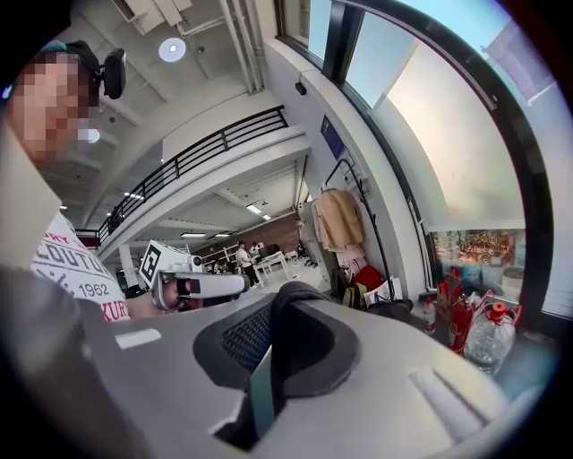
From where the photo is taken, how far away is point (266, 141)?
6.927 ft

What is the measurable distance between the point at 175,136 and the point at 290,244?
6.035 m

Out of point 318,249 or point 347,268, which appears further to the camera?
point 318,249

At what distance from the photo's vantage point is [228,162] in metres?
2.216

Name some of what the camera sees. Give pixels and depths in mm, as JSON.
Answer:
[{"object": "coat rack", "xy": [361, 191], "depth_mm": 981}]

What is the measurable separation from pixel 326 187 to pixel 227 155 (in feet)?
5.906

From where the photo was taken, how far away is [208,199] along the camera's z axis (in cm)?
318.7

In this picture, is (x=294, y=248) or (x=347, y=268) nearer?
(x=347, y=268)

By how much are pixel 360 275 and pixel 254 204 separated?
338.4 centimetres

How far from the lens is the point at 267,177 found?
334.6 cm

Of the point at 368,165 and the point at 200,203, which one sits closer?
the point at 368,165

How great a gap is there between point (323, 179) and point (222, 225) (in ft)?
16.745

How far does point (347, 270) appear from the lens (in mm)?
1648

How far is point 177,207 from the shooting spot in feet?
7.714

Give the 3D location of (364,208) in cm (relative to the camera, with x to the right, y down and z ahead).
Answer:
(91.9, -22.1, 140.3)

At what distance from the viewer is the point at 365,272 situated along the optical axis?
1416mm

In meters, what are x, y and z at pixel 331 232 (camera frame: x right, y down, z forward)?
(0.573, 0.059, 1.583)

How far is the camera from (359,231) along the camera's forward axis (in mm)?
1529
